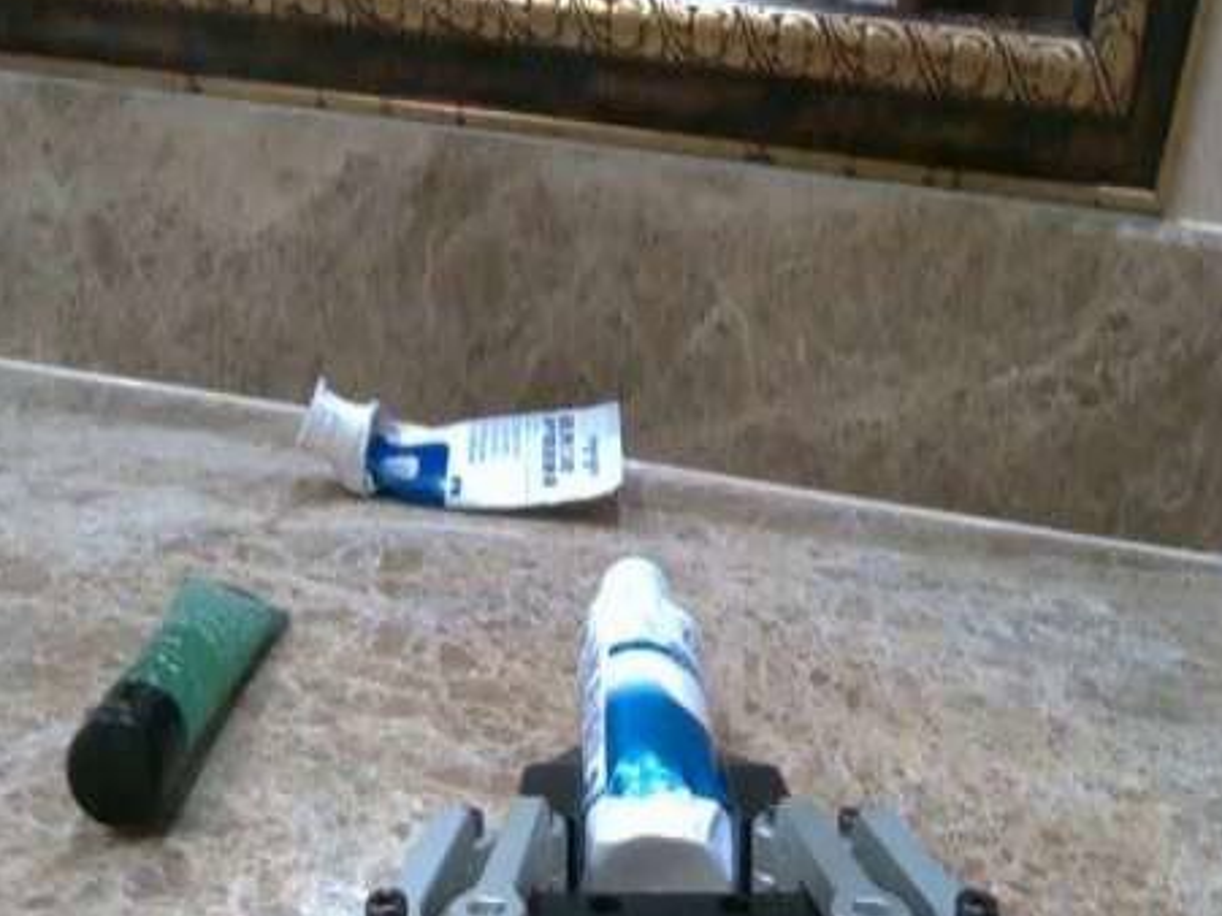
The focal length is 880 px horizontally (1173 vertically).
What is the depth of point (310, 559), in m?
0.361
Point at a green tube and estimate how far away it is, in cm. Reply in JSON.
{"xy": [136, 754], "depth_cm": 23.1}
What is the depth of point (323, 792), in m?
0.257
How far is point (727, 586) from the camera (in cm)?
37.1
